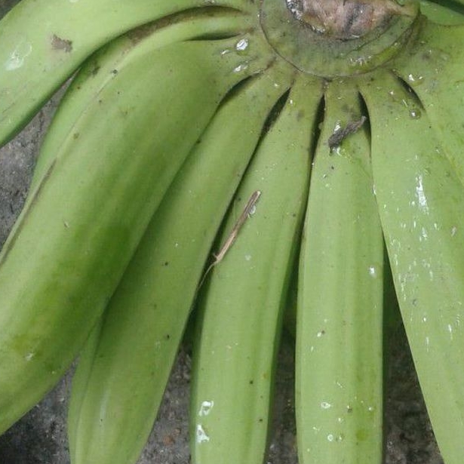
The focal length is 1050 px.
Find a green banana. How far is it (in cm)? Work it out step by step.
Location: (121, 59)
Endpoints: (31, 180), (233, 11)
Span in pixels = √((233 − 31)² + (180 − 11)²) = 263 px
Actual span ≈ 10.5 cm
Distance = focal length × actual span ÷ span in pixels = 1050 × 10.5 ÷ 263 = 41.9 cm
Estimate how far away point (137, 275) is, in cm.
39.5
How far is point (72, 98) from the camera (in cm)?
42.8
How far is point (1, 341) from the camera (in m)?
0.341
